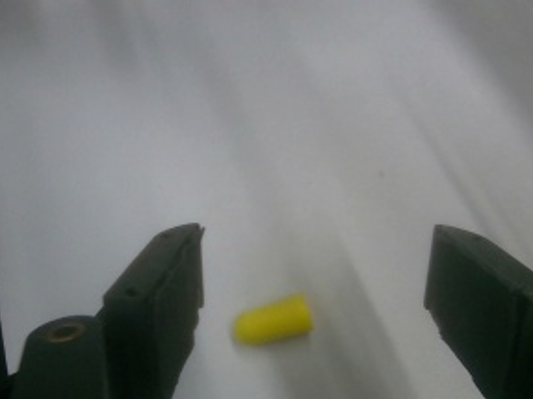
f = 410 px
To grasp the small yellow foam plug, the gripper must open about 0.01 m.
Along the camera's viewing axis, the small yellow foam plug is 0.12 m out.
